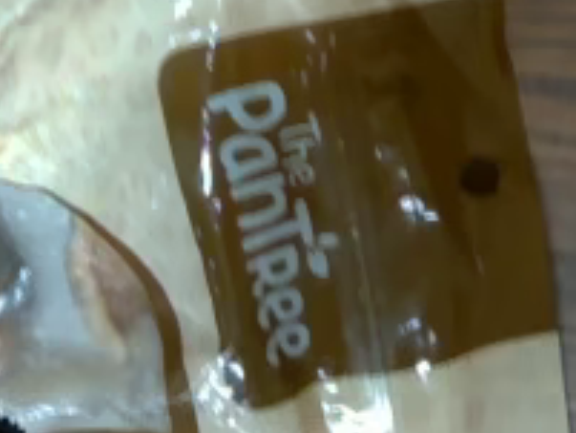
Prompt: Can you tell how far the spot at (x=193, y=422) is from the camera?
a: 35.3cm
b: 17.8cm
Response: b

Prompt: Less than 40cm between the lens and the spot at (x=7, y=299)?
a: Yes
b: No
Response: a

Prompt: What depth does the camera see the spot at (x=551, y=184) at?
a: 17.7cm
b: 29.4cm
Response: a

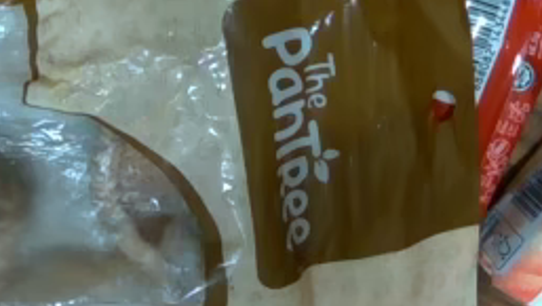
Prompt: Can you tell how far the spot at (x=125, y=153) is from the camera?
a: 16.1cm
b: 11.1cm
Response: a

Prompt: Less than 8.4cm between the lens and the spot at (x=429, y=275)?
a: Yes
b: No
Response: b

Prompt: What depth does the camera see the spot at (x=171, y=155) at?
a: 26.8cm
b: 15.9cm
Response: b

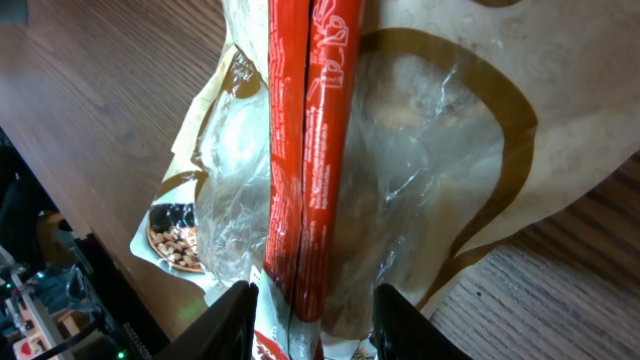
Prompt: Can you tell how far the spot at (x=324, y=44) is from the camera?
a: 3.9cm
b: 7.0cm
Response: b

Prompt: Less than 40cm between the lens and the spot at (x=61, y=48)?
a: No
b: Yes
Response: b

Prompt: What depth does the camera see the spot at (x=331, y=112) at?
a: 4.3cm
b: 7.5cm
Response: b

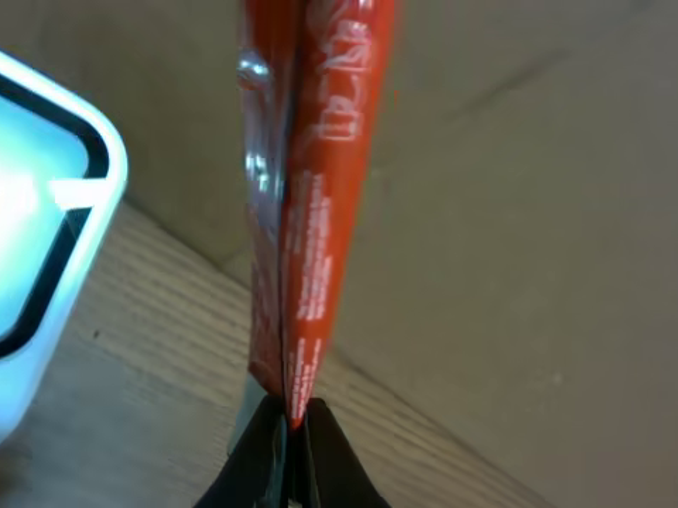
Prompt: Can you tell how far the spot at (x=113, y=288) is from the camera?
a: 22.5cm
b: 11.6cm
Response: a

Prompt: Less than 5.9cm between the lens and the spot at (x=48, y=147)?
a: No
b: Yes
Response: a

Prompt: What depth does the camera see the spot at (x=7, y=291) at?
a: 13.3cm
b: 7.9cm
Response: a

